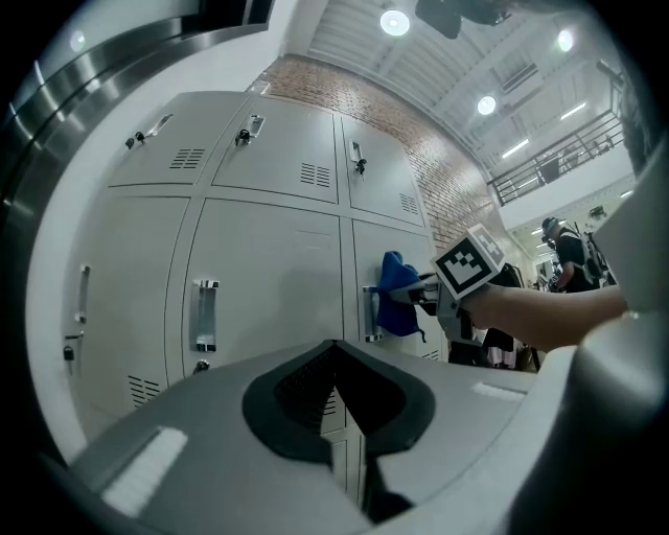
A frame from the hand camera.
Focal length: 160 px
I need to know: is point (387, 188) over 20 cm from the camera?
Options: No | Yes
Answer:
Yes
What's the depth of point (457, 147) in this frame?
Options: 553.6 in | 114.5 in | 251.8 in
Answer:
114.5 in
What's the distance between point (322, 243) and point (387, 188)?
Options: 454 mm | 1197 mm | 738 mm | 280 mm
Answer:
280 mm
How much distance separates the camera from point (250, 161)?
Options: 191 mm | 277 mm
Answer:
277 mm
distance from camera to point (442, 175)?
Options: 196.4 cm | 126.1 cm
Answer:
196.4 cm
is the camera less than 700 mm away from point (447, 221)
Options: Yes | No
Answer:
No
